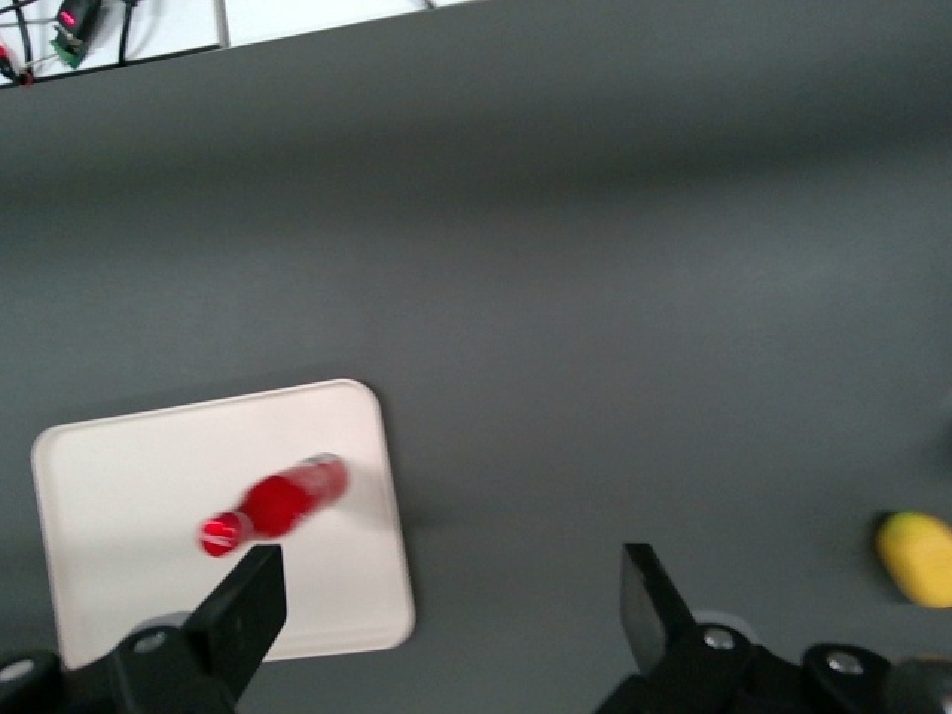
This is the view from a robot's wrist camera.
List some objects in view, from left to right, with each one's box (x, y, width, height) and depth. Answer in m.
- white tray: [33, 379, 382, 289], 0.582 m
- red bottle: [199, 454, 149, 104], 0.393 m
- yellow object: [876, 512, 76, 96], 0.476 m

